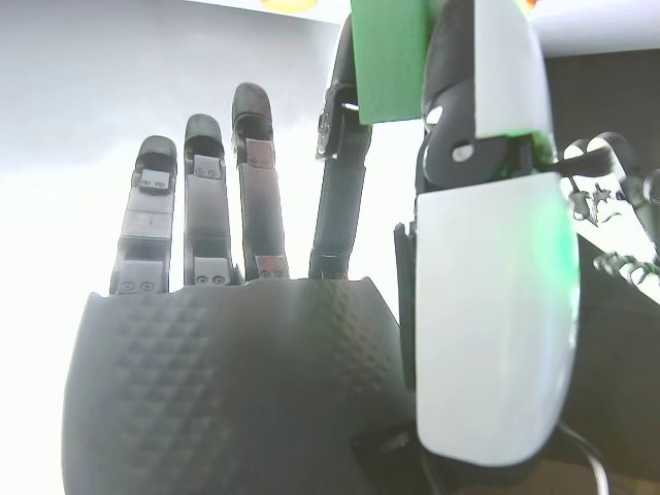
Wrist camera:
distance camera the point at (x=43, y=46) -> 23.7 centimeters.
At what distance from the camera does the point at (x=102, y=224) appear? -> 29.9 centimeters.
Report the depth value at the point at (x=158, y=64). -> 28.2 centimeters.
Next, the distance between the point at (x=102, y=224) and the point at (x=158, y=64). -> 15.3 centimeters.
